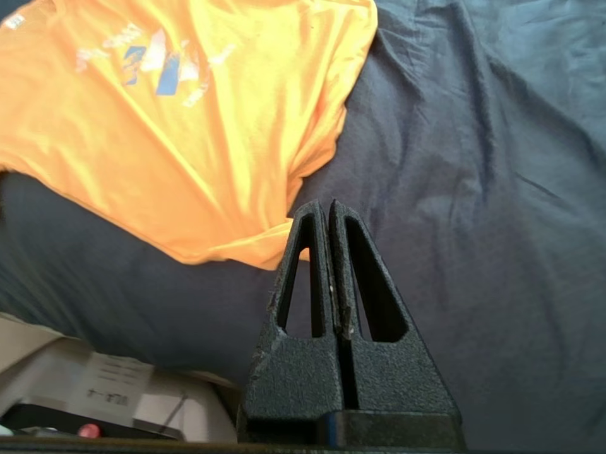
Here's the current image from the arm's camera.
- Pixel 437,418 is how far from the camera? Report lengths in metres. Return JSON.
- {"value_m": 0.07}
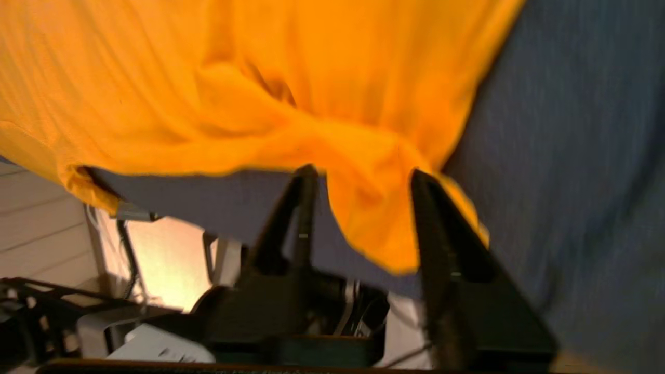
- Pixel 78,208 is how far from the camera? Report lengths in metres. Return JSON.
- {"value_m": 1.41}
